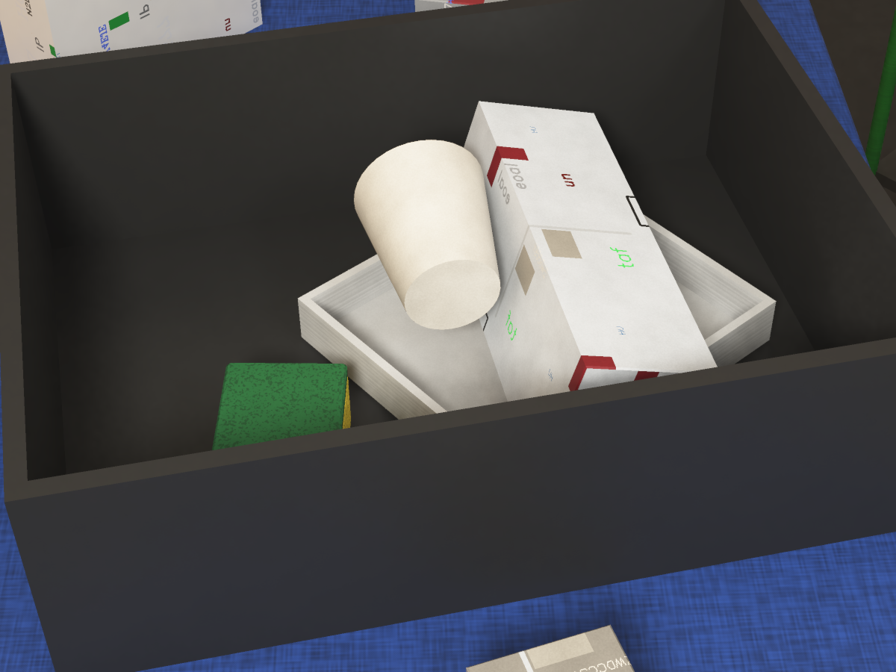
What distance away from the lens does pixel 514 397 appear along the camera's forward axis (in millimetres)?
779

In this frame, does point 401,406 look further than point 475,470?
Yes

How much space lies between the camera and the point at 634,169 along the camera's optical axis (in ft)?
3.115

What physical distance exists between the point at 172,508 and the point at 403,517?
0.096 m

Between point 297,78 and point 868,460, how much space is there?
0.359 metres

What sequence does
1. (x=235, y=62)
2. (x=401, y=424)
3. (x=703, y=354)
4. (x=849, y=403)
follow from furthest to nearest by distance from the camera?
(x=235, y=62) → (x=703, y=354) → (x=849, y=403) → (x=401, y=424)

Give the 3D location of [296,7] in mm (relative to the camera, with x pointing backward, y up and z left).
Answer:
(-1087, 221, 101)

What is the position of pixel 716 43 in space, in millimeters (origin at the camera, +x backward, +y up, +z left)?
(-906, 163, -150)

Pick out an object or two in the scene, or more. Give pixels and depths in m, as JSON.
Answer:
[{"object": "box", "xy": [573, 260], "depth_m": 0.761}]

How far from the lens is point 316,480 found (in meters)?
0.643

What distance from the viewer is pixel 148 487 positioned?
625mm

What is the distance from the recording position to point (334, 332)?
2.671ft

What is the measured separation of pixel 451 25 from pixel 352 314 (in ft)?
0.531

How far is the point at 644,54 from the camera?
2.952 feet

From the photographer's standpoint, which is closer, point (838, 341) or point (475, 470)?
point (475, 470)

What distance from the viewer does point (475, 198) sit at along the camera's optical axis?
793mm

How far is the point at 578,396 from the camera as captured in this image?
651 millimetres

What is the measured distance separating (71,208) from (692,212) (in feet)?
1.136
